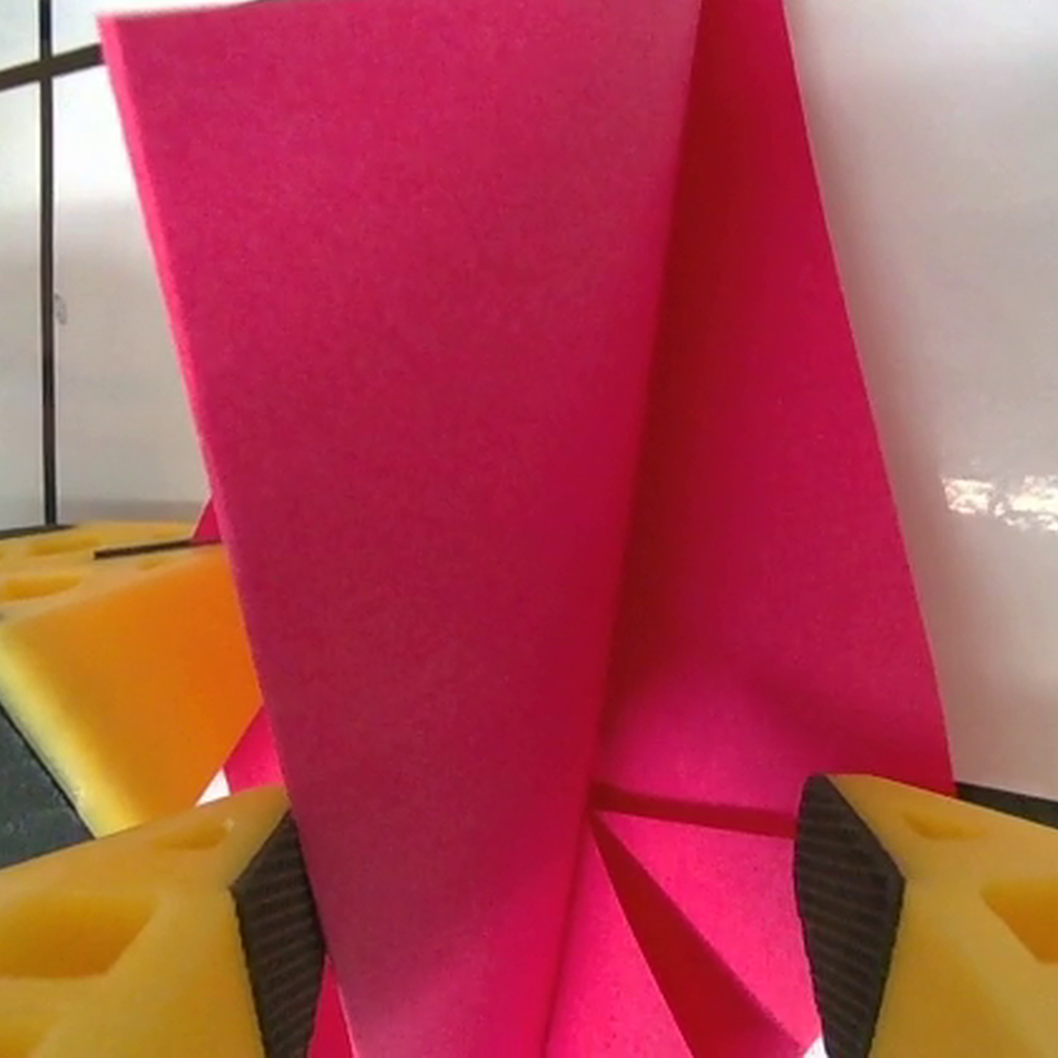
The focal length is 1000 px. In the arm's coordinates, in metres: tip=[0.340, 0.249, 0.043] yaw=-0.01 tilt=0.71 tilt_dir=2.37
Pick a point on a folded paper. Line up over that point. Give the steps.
Folded paper: pixel (468, 481)
Going straight down, the gripper lands at: (686, 758)
Gap right in the image ~ 0.000 m
Gap up in the image ~ 0.033 m
Image right, in the arm's axes = (cos(yaw), sin(yaw)) = (cos(-0.01), sin(-0.01)) = (1.000, -0.010)
Image up, in the arm's axes = (-sin(yaw), cos(yaw)) = (0.010, 1.000)
Move = gap right * image right + gap up * image up = 0.000 * (1.000, -0.010) + 0.033 * (0.010, 1.000) = (0.000, 0.033) m
Goal = tip + move = (0.340, 0.249) + (0.000, 0.033) = (0.340, 0.282) m
Length of the move = sqrt(0.000**2 + 0.033**2) = 0.033 m
Lined up before moving (within 0.02 m)? 0.033 >= 0.02, so no
